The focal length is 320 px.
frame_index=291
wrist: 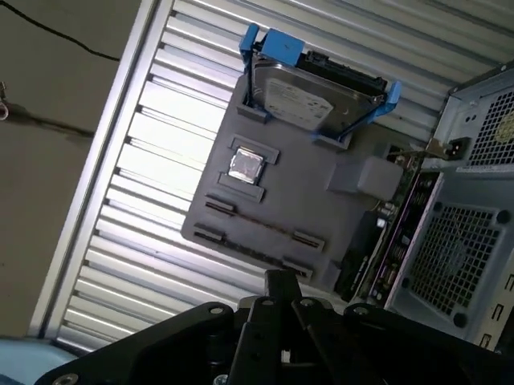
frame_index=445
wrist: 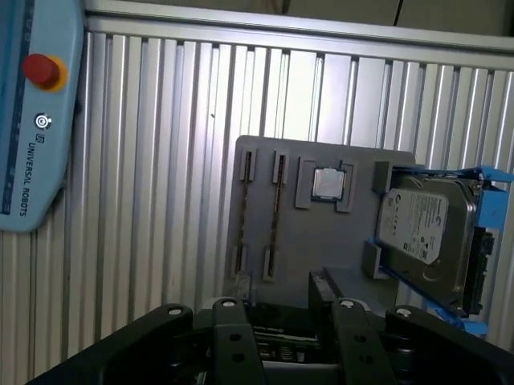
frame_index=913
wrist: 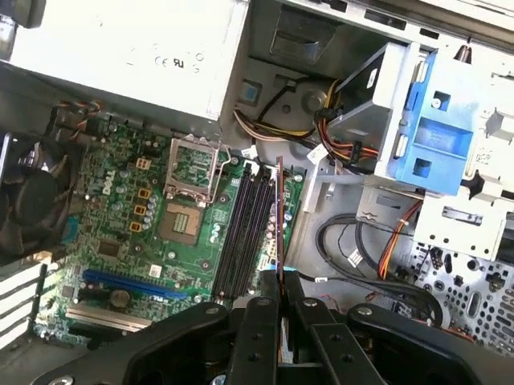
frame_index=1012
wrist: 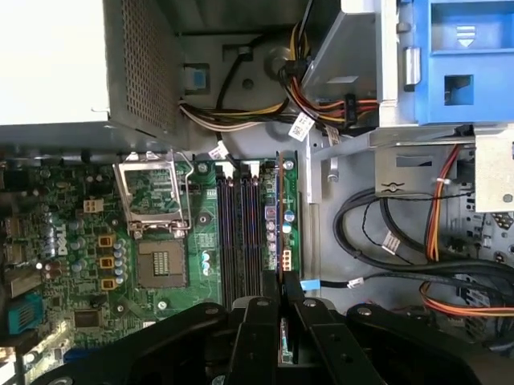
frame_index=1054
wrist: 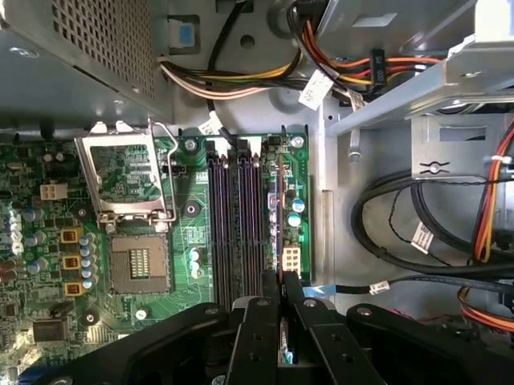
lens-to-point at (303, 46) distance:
16.4 centimetres
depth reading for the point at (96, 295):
22.1 centimetres
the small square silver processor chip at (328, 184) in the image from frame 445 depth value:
35.1 centimetres
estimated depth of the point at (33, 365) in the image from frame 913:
30.4 centimetres
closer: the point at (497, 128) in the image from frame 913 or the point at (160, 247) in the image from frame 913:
the point at (497, 128) in the image from frame 913
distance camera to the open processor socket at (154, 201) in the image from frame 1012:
26.7 centimetres
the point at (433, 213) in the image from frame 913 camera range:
20.9 centimetres
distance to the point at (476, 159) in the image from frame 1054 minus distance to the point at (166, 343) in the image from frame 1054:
8.3 centimetres
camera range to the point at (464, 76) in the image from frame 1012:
11.4 centimetres
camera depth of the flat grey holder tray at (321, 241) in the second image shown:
36.8 centimetres
